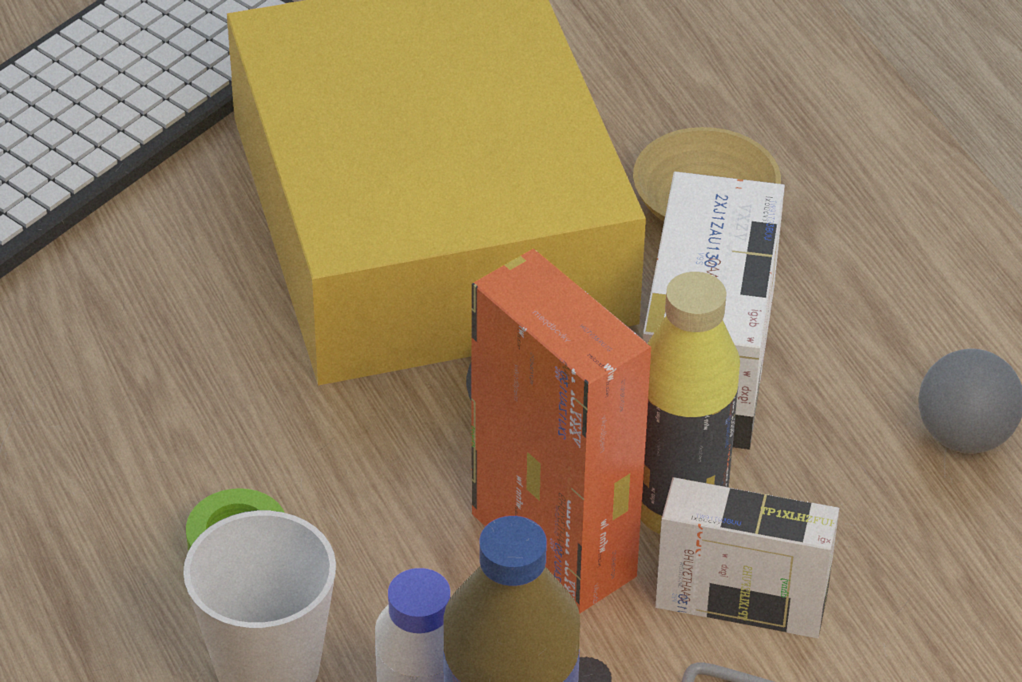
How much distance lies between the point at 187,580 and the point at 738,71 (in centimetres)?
56.8

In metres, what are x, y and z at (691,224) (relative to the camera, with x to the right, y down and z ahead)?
(0.099, -0.064, 1.606)

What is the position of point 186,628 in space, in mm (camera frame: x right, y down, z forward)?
(-167, 148, 1509)

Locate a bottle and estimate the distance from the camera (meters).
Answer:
(512, 613), 1.318 meters

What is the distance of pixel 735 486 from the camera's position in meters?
1.581

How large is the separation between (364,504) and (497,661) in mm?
260

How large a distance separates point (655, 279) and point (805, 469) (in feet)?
0.433

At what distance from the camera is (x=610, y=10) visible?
6.105 ft

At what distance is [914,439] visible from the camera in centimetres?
160.6

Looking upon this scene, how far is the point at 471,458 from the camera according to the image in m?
1.593

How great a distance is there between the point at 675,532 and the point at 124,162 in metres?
0.453

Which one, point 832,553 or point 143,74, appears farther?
point 143,74

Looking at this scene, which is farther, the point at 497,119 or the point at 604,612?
the point at 497,119

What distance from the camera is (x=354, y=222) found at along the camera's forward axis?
62.99 inches

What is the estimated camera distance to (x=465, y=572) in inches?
60.52

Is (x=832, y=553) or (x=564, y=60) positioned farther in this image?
(x=564, y=60)

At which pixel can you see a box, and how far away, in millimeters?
(424, 168), 1631 millimeters

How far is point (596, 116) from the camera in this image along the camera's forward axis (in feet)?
5.456

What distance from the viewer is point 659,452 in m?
1.513
